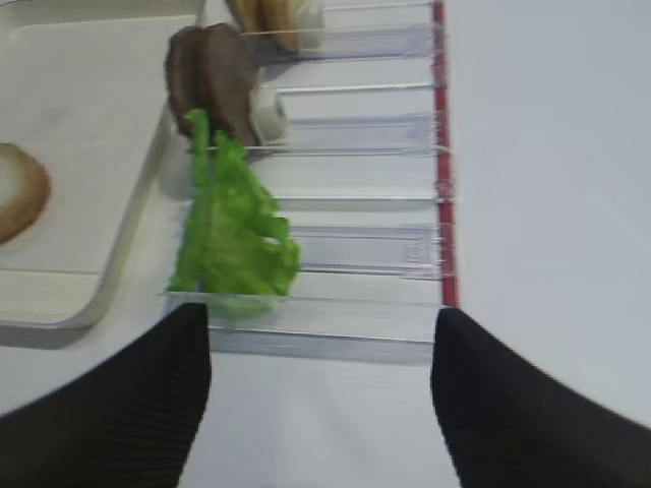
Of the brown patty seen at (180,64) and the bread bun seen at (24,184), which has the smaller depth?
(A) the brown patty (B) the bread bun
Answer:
A
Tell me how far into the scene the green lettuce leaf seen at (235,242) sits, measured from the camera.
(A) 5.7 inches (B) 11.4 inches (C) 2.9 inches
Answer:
B
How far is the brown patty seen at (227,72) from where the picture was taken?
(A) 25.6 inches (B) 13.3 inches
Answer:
B
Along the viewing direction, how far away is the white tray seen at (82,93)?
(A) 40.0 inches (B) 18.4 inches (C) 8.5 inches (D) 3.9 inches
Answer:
B
